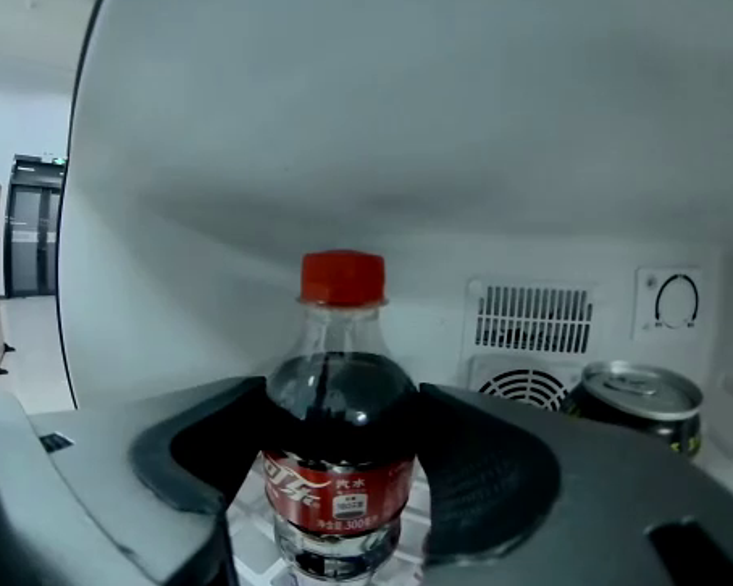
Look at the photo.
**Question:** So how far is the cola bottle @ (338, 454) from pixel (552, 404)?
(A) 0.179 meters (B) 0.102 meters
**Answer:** A

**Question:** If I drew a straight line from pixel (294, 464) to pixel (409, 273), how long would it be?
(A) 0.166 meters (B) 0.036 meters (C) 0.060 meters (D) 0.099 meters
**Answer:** A

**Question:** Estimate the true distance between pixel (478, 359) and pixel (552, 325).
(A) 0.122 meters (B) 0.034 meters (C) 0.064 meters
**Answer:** C

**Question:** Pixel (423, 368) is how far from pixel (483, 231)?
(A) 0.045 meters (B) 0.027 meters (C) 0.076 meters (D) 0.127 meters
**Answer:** D

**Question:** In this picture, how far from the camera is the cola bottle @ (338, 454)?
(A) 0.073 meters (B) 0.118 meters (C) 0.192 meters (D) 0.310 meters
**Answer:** A

